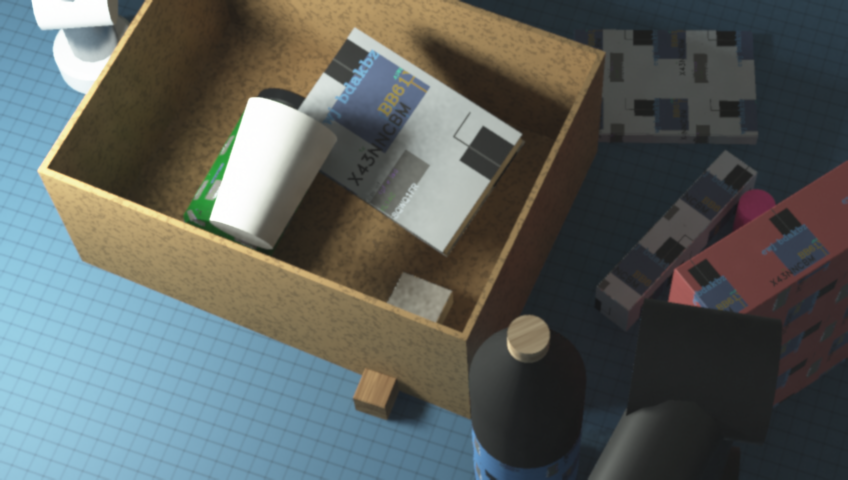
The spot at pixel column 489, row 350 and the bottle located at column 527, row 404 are 0.05 m apart.
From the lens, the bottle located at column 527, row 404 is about 1.25 m away.
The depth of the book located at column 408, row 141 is 1.51 m.
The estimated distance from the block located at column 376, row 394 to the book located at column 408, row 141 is 0.22 m.
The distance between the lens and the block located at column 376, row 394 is 1.50 m.
